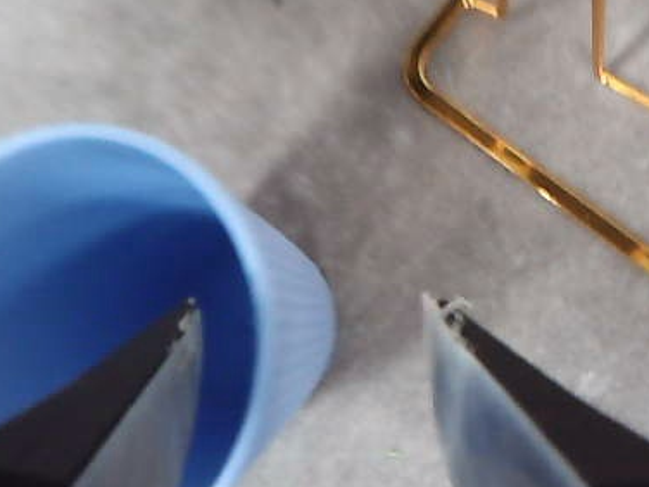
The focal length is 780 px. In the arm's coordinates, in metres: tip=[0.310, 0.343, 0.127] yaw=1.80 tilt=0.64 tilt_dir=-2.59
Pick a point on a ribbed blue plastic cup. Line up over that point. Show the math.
Ribbed blue plastic cup: pixel (45, 251)
Where the gripper would land: (401, 336)
Gap right in the image ≈ -0.074 m
Gap up in the image ≈ 0.017 m
Image right, in the arm's axes = (cos(yaw), sin(yaw)) = (cos(1.80), sin(1.80)) = (-0.227, 0.974)
Image up, in the arm's axes = (-sin(yaw), cos(yaw)) = (-0.974, -0.227)
Move = gap right × image right + gap up × image up = -0.074 × (-0.227, 0.974) + 0.017 × (-0.974, -0.227) = (0.000, -0.076) m
New position = tip + move = (0.310, 0.343) + (0.000, -0.076) = (0.310, 0.267) m
Length of the move = √(0.000² + (-0.076)²) = 0.076 m
Already lined up (within 0.02 m)? 0.076 ≥ 0.02, so no
